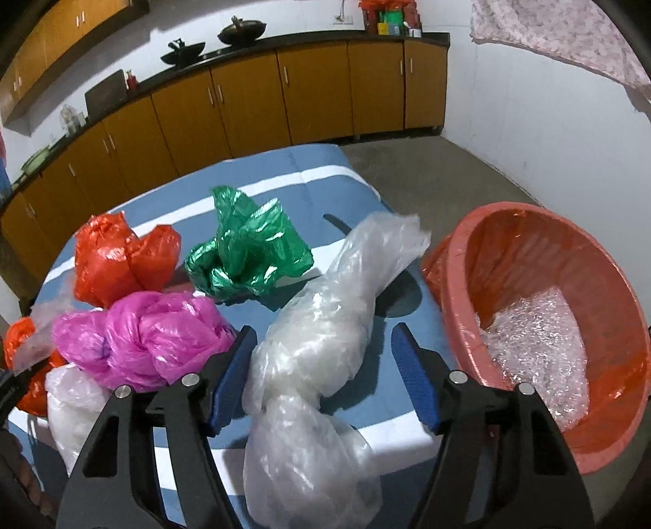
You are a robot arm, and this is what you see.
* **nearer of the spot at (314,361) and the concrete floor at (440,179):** spot at (314,361)
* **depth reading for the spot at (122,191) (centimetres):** 122.6
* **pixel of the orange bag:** (118,260)
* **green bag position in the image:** (248,248)
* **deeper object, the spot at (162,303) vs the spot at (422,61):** spot at (422,61)
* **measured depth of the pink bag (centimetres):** 8.9
